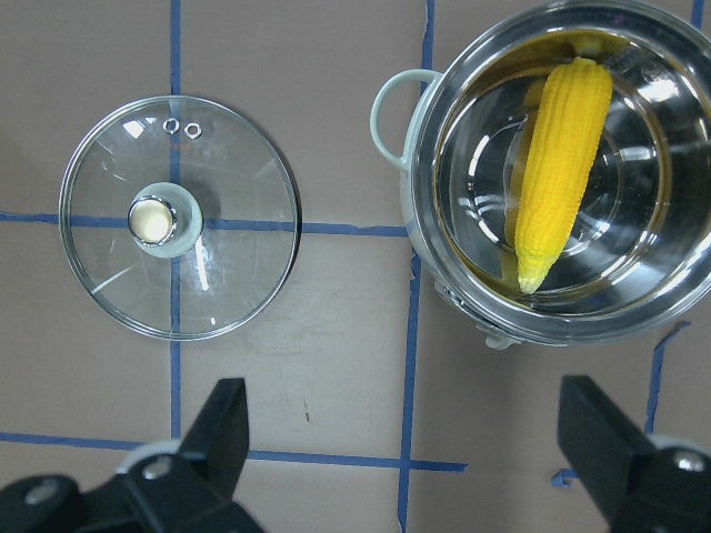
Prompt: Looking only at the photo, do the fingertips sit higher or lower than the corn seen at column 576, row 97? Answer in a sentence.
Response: The fingertips are lower in the photo.

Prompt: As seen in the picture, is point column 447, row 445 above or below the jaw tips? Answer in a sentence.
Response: Point column 447, row 445 appears below the jaw tips in the picture.

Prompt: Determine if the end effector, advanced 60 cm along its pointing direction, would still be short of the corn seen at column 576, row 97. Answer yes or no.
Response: No.

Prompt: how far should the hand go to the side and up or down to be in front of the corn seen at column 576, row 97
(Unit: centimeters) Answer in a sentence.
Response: The move is 14.5 cm right and 11.5 cm up.

